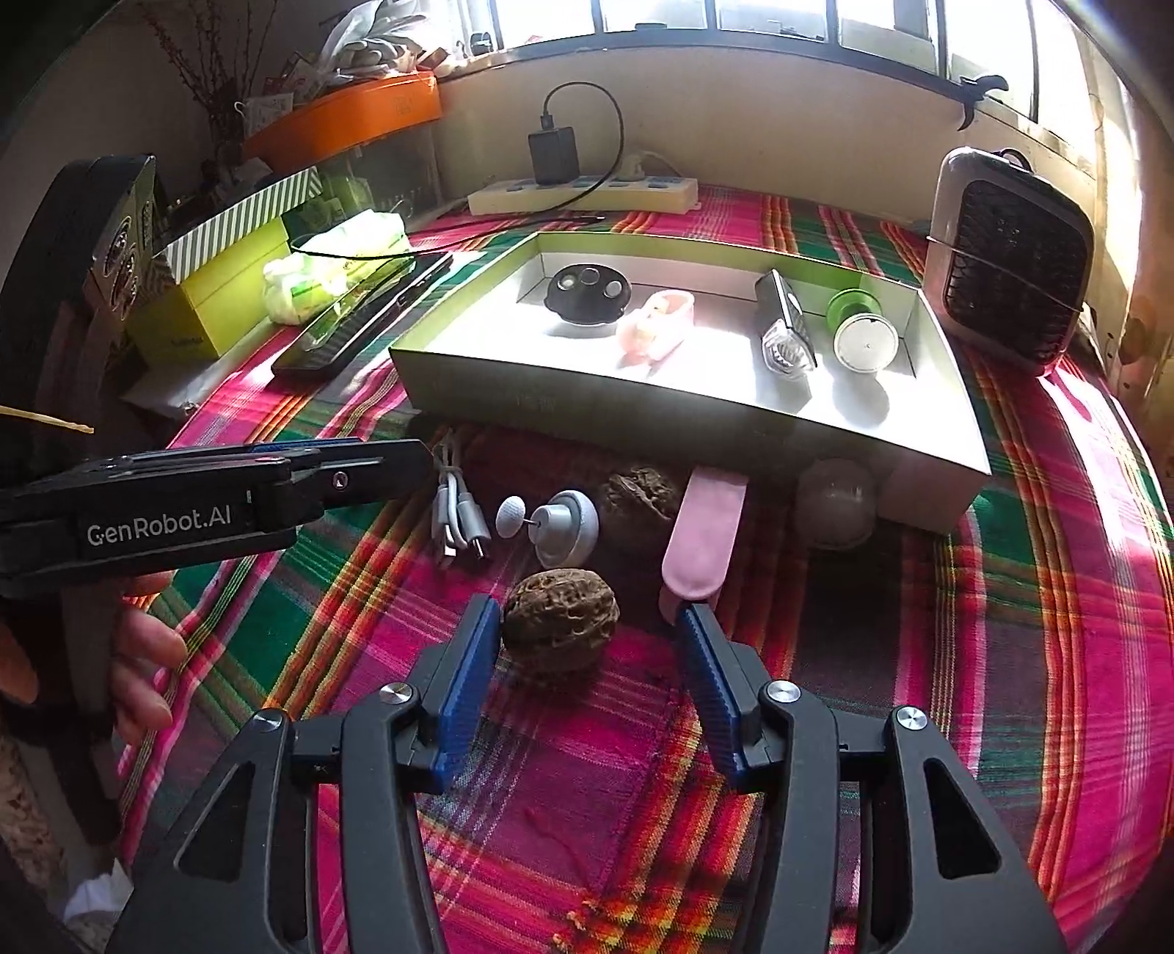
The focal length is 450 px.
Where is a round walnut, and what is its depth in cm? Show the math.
Position in the image: (560, 614)
Edge pixels: (503, 621), (616, 621)
Size in pixels = 616 - 503 = 113 px
True size ~ 2.9 cm
Depth = focal length * true size / size in pixels = 450 * 2.9 / 113 = 11.5 cm
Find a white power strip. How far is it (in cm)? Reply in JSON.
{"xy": [658, 194], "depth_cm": 36.3}
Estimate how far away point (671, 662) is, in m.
0.122
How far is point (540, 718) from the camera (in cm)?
11.5
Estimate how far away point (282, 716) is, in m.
0.063
